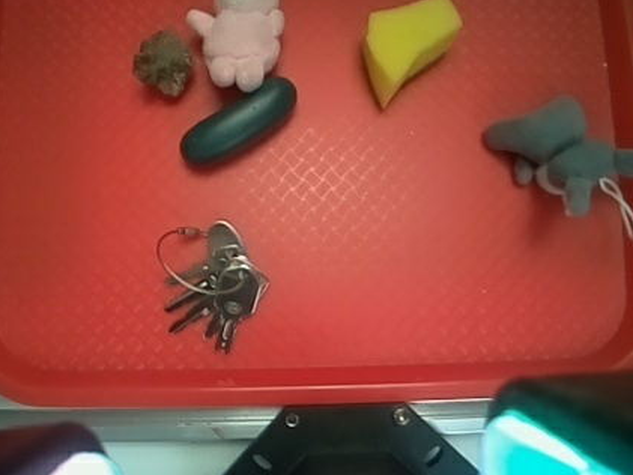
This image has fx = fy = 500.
[request] Give a pixel on the red tray, and its distance along the optical axis in m. Answer 'absent' if you can't see it.
[reply] (0, 287), 0.280 m
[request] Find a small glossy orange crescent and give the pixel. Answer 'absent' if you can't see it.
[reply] absent
